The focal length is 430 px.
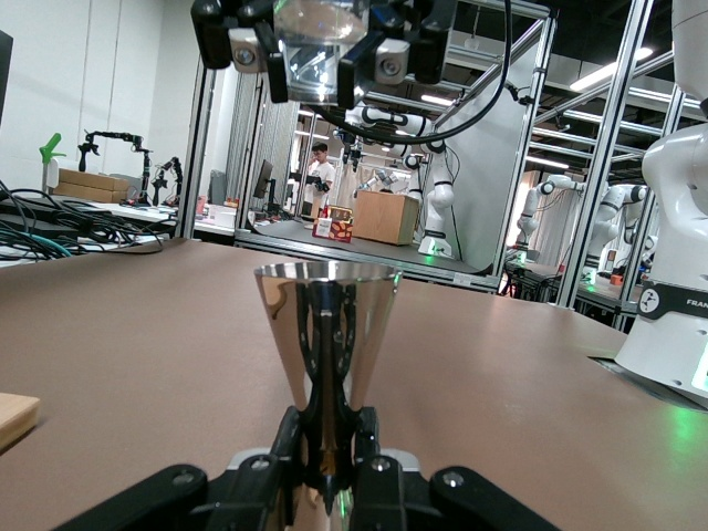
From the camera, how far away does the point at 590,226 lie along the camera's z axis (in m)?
1.26

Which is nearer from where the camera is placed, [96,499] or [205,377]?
[96,499]

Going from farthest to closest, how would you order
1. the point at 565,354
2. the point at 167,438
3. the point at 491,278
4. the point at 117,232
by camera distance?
the point at 491,278 → the point at 117,232 → the point at 565,354 → the point at 167,438

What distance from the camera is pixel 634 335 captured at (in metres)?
0.66

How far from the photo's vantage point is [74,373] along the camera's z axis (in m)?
0.35

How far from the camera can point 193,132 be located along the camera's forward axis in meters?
1.22

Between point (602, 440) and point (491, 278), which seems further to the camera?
point (491, 278)

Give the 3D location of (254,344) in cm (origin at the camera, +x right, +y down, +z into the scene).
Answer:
(-11.9, 8.7, 49.8)

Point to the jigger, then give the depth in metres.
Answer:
[328,320], 0.110 metres

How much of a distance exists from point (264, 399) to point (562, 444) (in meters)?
0.27

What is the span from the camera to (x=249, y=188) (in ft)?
6.57

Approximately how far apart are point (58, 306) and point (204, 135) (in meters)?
0.86

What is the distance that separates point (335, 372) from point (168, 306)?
0.53 metres

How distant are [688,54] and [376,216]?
2296mm

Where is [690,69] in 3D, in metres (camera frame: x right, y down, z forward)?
(0.423, -0.255, 0.541)

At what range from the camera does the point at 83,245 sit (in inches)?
34.97

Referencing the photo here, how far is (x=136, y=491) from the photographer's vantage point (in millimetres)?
104

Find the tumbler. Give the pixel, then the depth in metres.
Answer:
(320, 44), 0.323 metres

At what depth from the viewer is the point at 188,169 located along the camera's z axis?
1.24 m
